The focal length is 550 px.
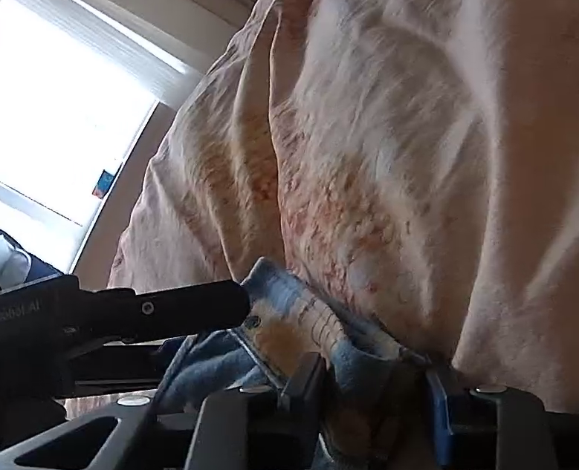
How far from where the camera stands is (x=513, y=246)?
128 mm

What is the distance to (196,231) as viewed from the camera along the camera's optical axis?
365 millimetres

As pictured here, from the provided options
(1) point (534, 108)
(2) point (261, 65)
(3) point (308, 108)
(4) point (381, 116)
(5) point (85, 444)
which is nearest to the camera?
(5) point (85, 444)

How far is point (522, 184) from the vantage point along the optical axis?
13.3 centimetres

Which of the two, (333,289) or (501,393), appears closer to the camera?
(501,393)

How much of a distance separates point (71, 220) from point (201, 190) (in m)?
2.027

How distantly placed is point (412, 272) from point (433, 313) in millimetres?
19

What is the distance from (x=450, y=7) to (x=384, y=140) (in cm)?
7.0

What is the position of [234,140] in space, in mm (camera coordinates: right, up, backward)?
(-39, 65, -382)

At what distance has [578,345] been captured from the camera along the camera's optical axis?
0.104 m

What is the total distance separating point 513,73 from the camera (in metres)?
0.154

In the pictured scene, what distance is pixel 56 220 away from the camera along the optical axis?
223.8cm

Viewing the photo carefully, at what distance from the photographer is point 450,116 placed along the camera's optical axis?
18.6 centimetres

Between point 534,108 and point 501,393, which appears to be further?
point 534,108

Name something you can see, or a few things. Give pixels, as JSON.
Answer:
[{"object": "pants", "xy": [304, 324]}]

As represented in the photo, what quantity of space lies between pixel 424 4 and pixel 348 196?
10.0 centimetres

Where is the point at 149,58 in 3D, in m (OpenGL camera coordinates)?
(-0.411, 0.496, -1.492)

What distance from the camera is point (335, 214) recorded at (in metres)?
0.216
